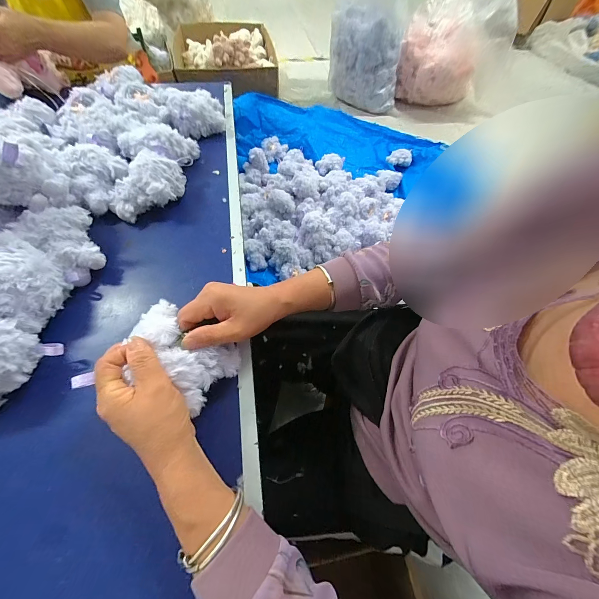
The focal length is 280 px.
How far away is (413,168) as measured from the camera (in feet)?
4.60

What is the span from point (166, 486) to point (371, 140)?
5.507 ft

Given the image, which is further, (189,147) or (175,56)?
(175,56)

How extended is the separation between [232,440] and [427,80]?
77.48 inches

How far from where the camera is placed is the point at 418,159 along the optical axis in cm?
139.1

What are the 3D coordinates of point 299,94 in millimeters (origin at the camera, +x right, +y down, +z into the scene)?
(-3, -1203, 1618)

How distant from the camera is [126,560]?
271 mm

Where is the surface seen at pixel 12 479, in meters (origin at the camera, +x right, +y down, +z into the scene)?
(-0.311, 0.195, 0.298)

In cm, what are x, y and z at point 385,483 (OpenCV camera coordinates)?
(11.2, 24.2, 36.1)

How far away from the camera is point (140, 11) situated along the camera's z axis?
1.24 m

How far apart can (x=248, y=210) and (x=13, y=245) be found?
831mm

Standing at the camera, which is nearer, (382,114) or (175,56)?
(175,56)

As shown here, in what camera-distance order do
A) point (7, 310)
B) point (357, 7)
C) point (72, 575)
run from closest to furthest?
point (72, 575) → point (7, 310) → point (357, 7)

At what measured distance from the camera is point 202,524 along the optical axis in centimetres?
22.7

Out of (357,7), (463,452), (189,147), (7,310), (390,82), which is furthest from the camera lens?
(390,82)

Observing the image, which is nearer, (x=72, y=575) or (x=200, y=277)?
(x=72, y=575)

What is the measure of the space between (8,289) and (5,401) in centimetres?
13.3

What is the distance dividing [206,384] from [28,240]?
1.070ft

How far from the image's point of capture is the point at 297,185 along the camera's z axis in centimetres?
110.7

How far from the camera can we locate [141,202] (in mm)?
457

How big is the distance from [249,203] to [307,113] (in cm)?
67.7

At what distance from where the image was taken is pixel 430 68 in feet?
4.86

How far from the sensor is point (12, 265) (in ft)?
1.10
